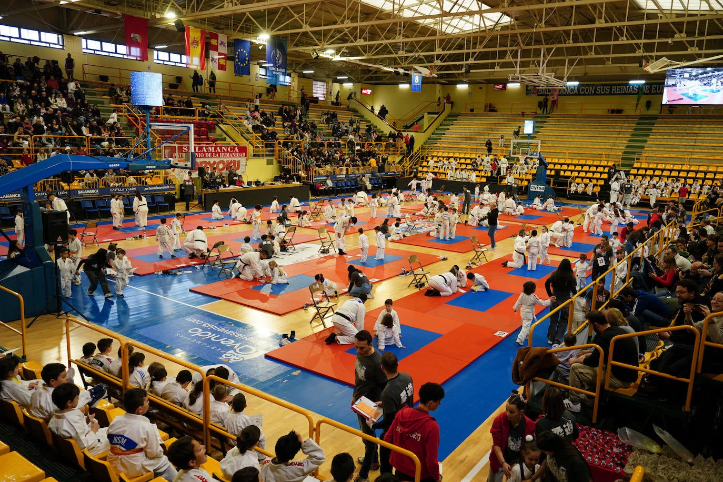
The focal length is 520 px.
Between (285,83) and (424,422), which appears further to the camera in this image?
(285,83)

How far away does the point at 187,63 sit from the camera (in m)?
24.3

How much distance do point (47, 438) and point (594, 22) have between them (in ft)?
116

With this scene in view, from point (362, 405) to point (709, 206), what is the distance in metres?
25.5

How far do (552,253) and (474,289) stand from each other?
21.5ft

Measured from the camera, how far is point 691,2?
89.1 feet

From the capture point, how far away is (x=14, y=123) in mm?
24297

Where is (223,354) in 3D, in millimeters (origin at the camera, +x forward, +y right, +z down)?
(10438, -2788, 2298)

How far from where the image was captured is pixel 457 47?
39.8 metres

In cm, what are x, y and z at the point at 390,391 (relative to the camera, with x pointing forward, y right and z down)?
(589, 33, 172)

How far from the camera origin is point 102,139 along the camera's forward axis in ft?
88.0

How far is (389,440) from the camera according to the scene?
17.6ft

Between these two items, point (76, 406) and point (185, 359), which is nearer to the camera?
point (76, 406)

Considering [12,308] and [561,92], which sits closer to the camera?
[12,308]

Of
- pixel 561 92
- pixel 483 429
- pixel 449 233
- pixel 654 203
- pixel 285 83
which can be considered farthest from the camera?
pixel 561 92

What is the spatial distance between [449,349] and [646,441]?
16.1 ft

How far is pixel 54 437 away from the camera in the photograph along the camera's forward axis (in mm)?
5844

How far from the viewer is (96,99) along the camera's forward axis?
31312mm

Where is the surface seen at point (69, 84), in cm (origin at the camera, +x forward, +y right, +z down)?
(2886, -1638, -877)

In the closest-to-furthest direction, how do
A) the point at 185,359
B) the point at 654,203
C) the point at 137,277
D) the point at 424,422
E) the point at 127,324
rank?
the point at 424,422
the point at 185,359
the point at 127,324
the point at 137,277
the point at 654,203

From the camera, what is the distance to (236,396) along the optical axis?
20.3 ft

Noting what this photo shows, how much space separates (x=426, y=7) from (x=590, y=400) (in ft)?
93.6

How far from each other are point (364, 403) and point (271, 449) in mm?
2214
